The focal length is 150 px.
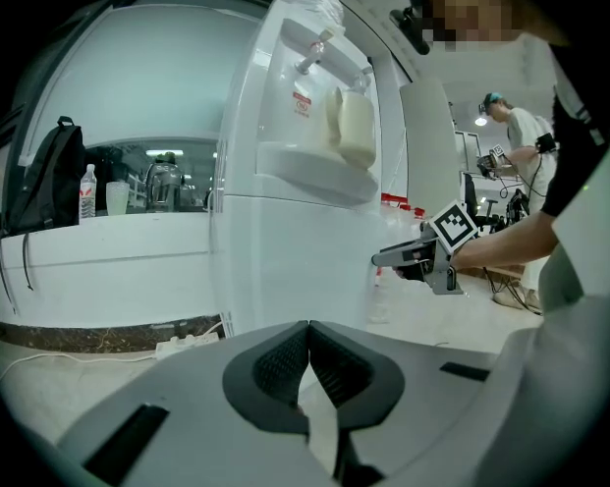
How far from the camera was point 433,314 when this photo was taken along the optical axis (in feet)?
1.654

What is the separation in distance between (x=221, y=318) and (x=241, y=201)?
1.292ft

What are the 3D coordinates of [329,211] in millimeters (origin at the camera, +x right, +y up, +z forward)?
(34, 44, 201)

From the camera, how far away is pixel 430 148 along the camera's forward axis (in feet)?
2.802

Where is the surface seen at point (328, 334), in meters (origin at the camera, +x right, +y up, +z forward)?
(0.015, -0.058, 0.085)

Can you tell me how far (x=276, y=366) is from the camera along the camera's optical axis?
67 mm

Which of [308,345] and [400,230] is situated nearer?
[308,345]

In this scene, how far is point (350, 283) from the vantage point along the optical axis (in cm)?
24.2

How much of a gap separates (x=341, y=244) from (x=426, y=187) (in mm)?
1232

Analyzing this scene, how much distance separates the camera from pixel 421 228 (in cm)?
25.0

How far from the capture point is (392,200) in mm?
495

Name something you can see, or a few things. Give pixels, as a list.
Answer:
- water dispenser (305,171)

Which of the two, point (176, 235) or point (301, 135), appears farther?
point (176, 235)

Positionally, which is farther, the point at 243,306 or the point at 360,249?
the point at 360,249

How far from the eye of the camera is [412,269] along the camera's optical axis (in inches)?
10.32

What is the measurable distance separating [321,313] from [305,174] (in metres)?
0.190

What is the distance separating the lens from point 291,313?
0.580ft

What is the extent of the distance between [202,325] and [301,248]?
1.346 feet
